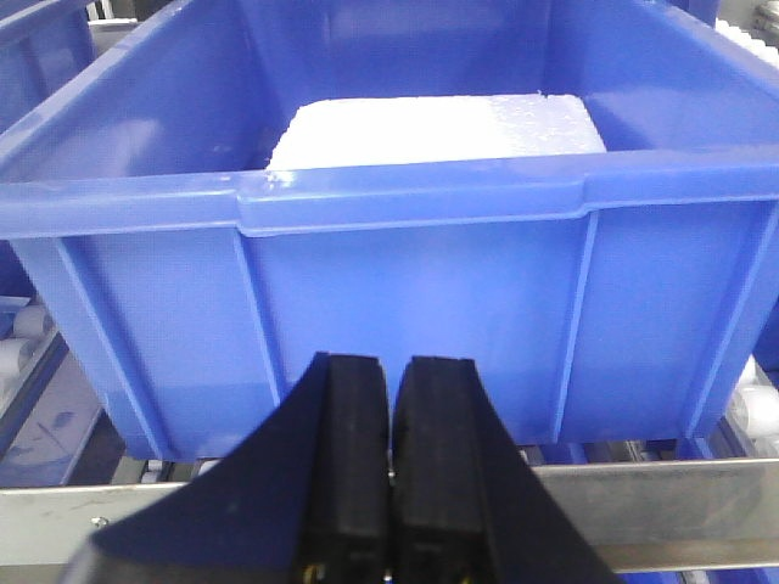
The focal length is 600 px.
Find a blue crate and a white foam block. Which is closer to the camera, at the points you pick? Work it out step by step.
Blue crate: at (606, 282), depth: about 25.8 cm
White foam block: at (396, 130), depth: about 48.1 cm
Comparison: 25.8 < 48.1
Answer: blue crate
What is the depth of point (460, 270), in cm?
25.2
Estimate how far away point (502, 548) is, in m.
0.069
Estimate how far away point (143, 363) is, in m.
0.282
